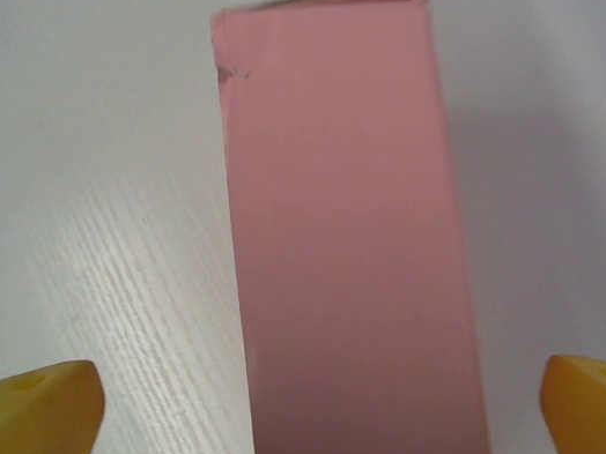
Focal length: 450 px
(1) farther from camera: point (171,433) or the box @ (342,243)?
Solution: point (171,433)
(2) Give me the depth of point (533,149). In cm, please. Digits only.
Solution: 17.1
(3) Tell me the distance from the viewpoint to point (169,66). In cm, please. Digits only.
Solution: 18.7
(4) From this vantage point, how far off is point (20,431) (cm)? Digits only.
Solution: 7.3
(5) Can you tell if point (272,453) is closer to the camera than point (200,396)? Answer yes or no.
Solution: yes
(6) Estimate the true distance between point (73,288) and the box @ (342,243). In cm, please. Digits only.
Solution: 15.1
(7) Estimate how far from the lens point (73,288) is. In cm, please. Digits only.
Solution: 18.7
